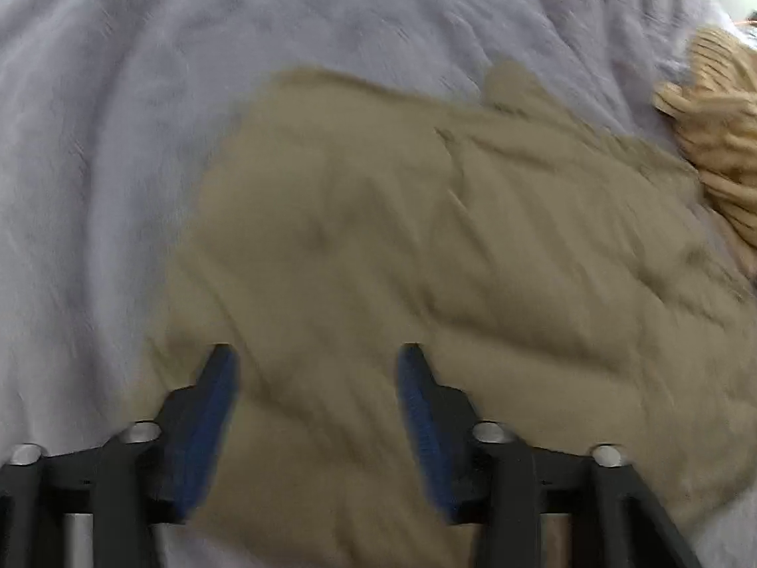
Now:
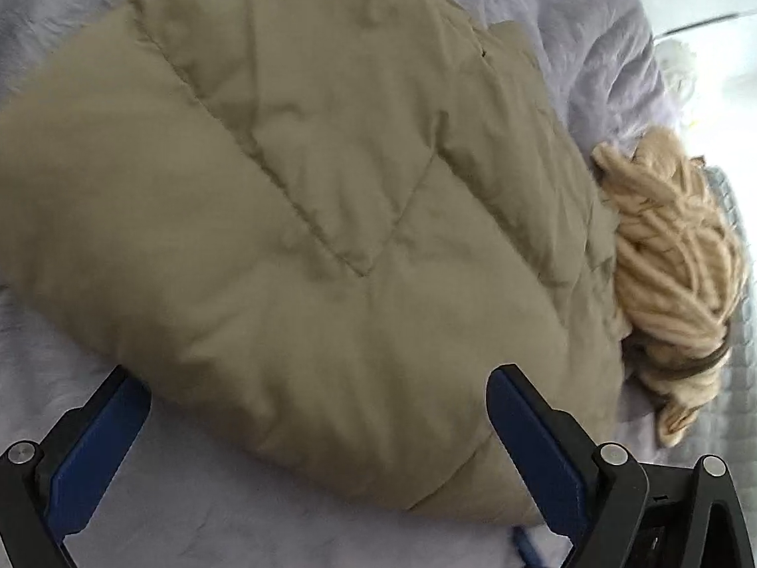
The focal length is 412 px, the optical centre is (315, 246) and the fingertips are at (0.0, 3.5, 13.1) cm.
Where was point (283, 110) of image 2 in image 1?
[288, 369]
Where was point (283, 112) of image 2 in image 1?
[289, 371]
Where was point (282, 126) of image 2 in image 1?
[293, 382]
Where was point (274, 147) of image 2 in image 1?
[293, 401]
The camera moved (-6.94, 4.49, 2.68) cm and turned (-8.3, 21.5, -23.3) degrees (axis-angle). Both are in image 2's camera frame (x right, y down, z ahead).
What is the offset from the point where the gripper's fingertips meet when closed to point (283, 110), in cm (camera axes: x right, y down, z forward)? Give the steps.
Match in image 1: (288, 369)
Lens distortion: small
Without the rotation = (288, 369) rotated by (8.3, -21.5, 23.3) degrees = (88, 263)
Parallax in x = 88 - 283 = -195 px
Pixels from centre = 88 - 315 = -227 px
Depth = (focal length × move right - pixels from centre × move ahead) / parallax = (412 × (-6.94) - (-227) × 2.68) / (-195) = (-2859.28 - (-608.36)) / (-195) = -2250.92 / (-195) = 11.5 cm
Right of the camera = (x - centre x) × depth / focal length = (283 - 315) × 11.5 / 412 = -0.9 cm
Down from the camera = (y - centre y) × depth / focal length = (110 - 246) × 11.5 / 412 = -3.8 cm
From the fingertips = (right, down, depth) - fingertips = (-0.9, -3.8, 11.5) - (0.0, 3.5, 13.1) = (-0.9, -7.3, -1.6) cm
Between the fingers? no
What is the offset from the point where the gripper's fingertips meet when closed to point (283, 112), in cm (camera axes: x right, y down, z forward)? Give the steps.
Match in image 1: (289, 371)
Lens distortion: small
Without the rotation = (289, 371) rotated by (8.3, -21.5, 23.3) degrees = (88, 265)
Parallax in x = 88 - 283 = -195 px
Pixels from centre = 88 - 315 = -227 px
Depth = (focal length × move right - pixels from centre × move ahead) / parallax = (412 × (-6.94) - (-227) × 2.68) / (-195) = (-2859.28 - (-608.36)) / (-195) = -2250.92 / (-195) = 11.5 cm
Right of the camera ≈ -0.9 cm
Down from the camera ≈ -3.9 cm
From the fingertips = (right, down, depth) - fingertips = (-0.9, -3.9, 11.5) - (0.0, 3.5, 13.1) = (-0.9, -7.4, -1.6) cm
Between the fingers? no
